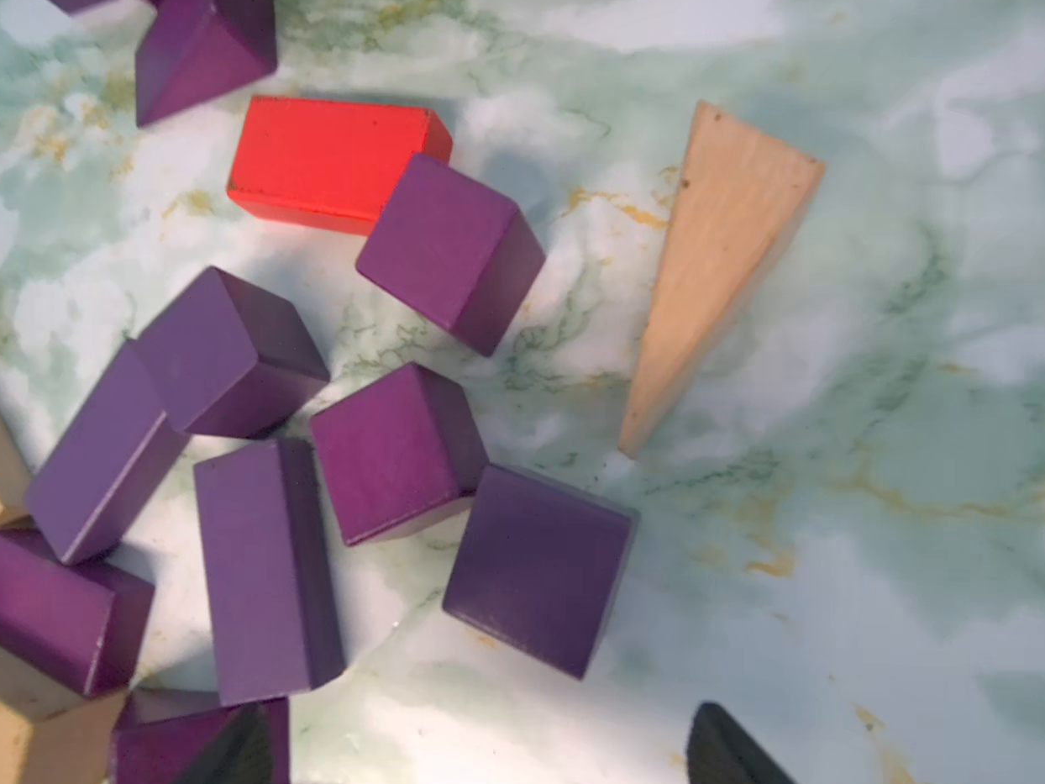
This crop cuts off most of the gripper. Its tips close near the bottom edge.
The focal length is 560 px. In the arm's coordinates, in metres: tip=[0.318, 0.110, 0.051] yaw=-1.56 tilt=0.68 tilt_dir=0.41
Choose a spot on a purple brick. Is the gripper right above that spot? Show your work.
Purple brick: at (116, 452)
Spot straight below the gripper: (521, 670)
Offset right in the picture ~ -0.118 m
Offset up in the picture ~ 0.049 m
Picture right, in the arm's axes = (cos(yaw), sin(yaw)) = (cos(-1.56), sin(-1.56)) = (0.011, -1.000)
Picture up, in the arm's axes = (-sin(yaw), cos(yaw)) = (1.000, 0.011)
Move = offset right * picture right + offset up * picture up = -0.118 * (0.011, -1.000) + 0.049 * (1.000, 0.011) = (0.048, 0.119) m
New position = tip + move = (0.318, 0.110) + (0.048, 0.119) = (0.366, 0.229) m
Length of the move = sqrt(0.048**2 + 0.119**2) = 0.128 m
Lined up (within 0.02 m)? 0.128 >= 0.02, so no
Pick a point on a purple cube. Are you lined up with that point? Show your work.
Purple cube: at (452, 252)
Spot straight below the gripper: (521, 670)
Offset right in the picture ~ -0.008 m
Offset up in the picture ~ 0.087 m
Picture right, in the arm's axes = (cos(yaw), sin(yaw)) = (cos(-1.56), sin(-1.56)) = (0.011, -1.000)
Picture up, in the arm's axes = (-sin(yaw), cos(yaw)) = (1.000, 0.011)
Move = offset right * picture right + offset up * picture up = -0.008 * (0.011, -1.000) + 0.087 * (1.000, 0.011) = (0.087, 0.009) m
New position = tip + move = (0.318, 0.110) + (0.087, 0.009) = (0.405, 0.119) m
Length of the move = sqrt(0.087**2 + 0.009**2) = 0.087 m
Lined up (within 0.02 m)? 0.087 >= 0.02, so no
